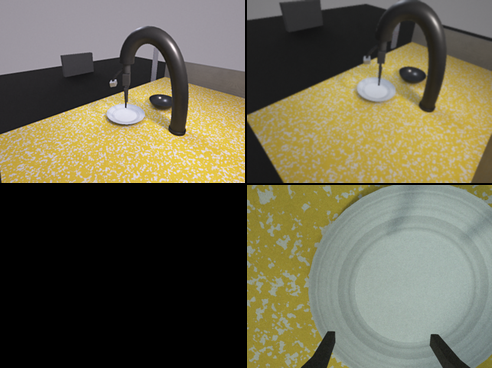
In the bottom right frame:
**Question:** Along the viewing direction, how far away is the plate seen at (406, 278) in cm? Tell me briefly.
**Answer:** Roughly 22.1 cm from the viewpoint.

**Question:** Guess how far the spot at (441, 256) is from the lens. Use cm. Tell me briefly.
**Answer:** 21.5 cm, roughly.

**Question:** Looking at this photo, what's the depth of the spot at (466, 337) in cm? Tell me briefly.
**Answer:** Approximately 22.8 cm.

**Question:** Distance of the spot at (406, 279) from the lens in cm? Tell me briefly.
**Answer:** The depth is 22.2 cm.

**Question:** Tell me the distance between the plate seen at (406, 278) and the spot at (466, 337). Use cm. Tell me briefly.
**Answer:** Looks like 10.5 cm.

**Question:** What is the depth separation between the spot at (249, 224) and the spot at (289, 357), the farther of the two in cm? Tell me briefly.
**Answer:** Estimated 3.6 cm.

